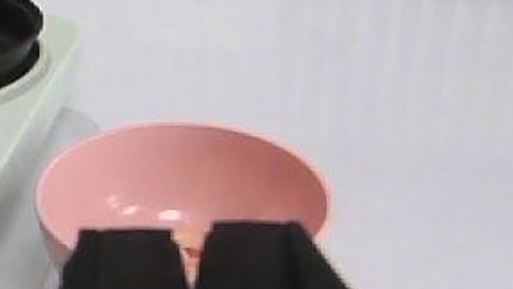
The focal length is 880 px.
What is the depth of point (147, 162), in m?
0.439
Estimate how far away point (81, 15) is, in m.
0.774
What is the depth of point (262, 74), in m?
0.669
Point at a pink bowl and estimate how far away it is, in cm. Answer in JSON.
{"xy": [182, 178], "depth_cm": 44.1}
